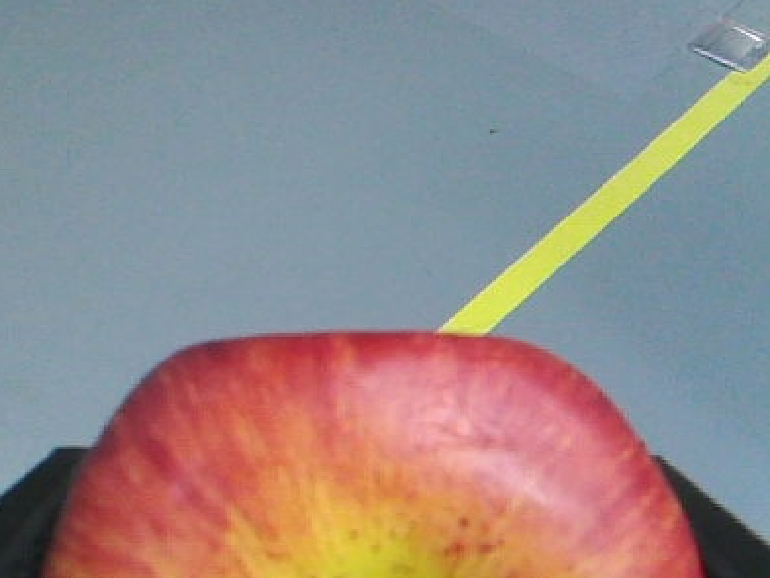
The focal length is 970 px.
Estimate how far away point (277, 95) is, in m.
1.694
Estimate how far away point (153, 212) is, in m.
1.529
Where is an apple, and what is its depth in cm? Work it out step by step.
Location: (345, 555)
Opposite edges: (48, 556), (698, 556)
Size in pixels = 698 − 48 = 650 px
Physical size ≈ 6.0 cm
Depth = focal length × physical size ÷ size in pixels = 970 × 6.0 ÷ 650 = 9.0 cm
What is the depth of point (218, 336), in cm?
137.0
